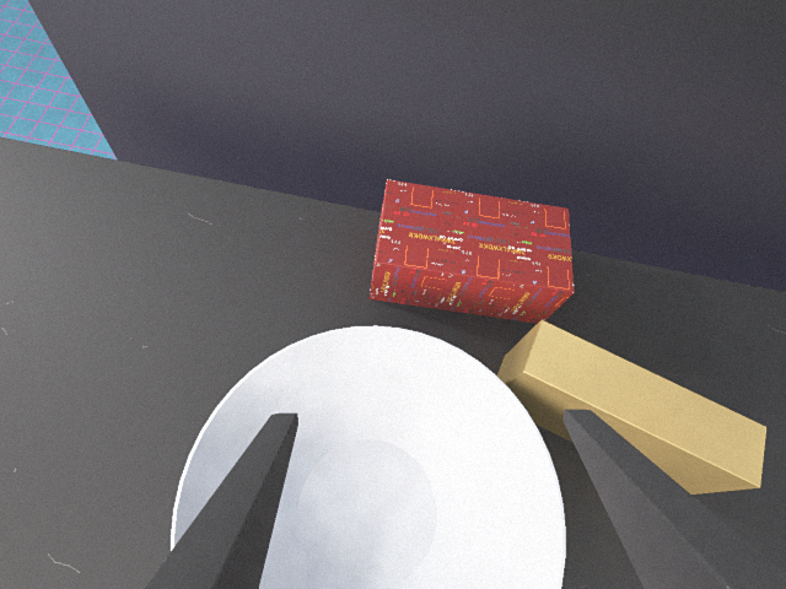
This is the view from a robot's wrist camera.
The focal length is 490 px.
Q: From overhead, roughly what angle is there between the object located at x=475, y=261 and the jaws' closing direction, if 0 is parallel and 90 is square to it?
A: 7 degrees.
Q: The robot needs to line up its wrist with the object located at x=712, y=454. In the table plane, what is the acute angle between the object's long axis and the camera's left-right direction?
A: 25 degrees.
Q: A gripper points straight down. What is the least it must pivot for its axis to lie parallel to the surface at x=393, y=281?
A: 0 degrees.
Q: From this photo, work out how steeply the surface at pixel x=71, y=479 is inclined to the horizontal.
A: 0 degrees.
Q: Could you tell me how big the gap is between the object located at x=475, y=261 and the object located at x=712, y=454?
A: 39 millimeters.
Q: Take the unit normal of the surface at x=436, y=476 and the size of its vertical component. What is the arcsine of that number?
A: 46 degrees.
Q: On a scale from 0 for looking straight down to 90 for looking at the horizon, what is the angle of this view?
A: 26 degrees.
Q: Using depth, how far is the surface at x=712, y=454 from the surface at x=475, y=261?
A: 226 millimeters.
